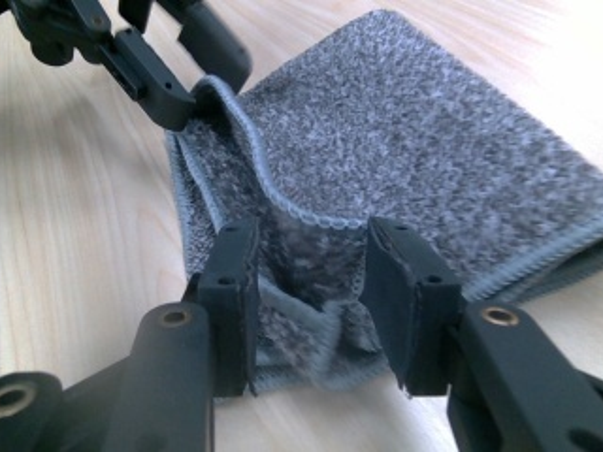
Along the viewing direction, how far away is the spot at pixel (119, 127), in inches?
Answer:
Roughly 9.4 in.
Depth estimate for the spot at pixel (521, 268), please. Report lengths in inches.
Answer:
Roughly 4.0 in.
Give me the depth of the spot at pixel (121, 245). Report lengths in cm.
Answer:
Roughly 18.0 cm.
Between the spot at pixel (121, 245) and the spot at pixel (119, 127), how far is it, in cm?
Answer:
Roughly 9.5 cm.
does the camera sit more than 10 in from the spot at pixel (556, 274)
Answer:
No.
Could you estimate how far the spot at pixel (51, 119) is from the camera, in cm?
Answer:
Roughly 25.9 cm.
